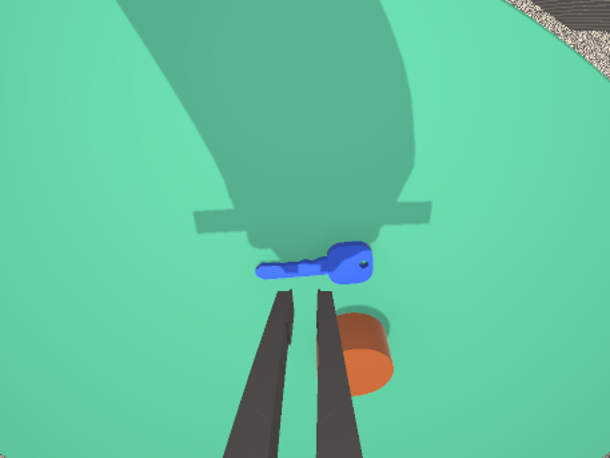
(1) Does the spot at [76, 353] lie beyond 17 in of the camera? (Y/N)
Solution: N
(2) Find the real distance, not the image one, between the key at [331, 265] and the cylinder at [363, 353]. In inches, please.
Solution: 1.6 in
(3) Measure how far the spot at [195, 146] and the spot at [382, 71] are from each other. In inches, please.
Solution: 2.9 in
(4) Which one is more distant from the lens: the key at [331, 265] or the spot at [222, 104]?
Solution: the key at [331, 265]
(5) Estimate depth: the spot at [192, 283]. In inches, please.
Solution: 6.1 in
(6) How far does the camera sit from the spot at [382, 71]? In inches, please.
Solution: 4.4 in
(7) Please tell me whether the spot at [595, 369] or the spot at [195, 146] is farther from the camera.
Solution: the spot at [595, 369]
